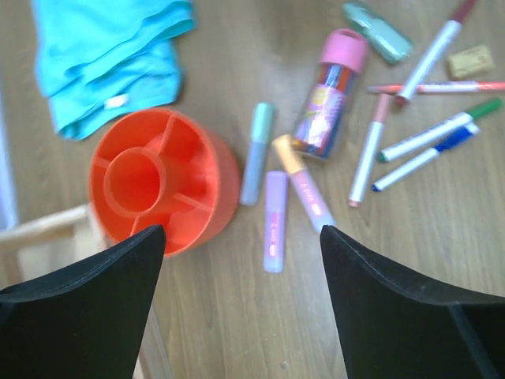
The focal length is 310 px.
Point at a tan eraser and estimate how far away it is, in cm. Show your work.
Pixel: (470, 61)
Endpoints: (466, 50), (474, 74)
Size in pixels = sqrt((474 - 466)^2 + (74 - 50)^2) = 25 px
Physical size ≈ 2.5 cm
Depth = focal length * physical size / size in pixels = 310 * 2.5 / 25 = 31.0 cm
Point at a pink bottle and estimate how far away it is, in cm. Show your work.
Pixel: (331, 95)
Endpoints: (309, 155), (352, 31)
Size in pixels = sqrt((352 - 309)^2 + (155 - 31)^2) = 131 px
Physical size ≈ 13.2 cm
Depth = focal length * physical size / size in pixels = 310 * 13.2 / 131 = 31.2 cm
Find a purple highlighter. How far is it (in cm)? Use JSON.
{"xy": [274, 221], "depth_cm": 35.4}
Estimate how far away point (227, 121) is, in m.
0.38
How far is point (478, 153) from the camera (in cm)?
31.0
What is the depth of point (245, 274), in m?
0.39
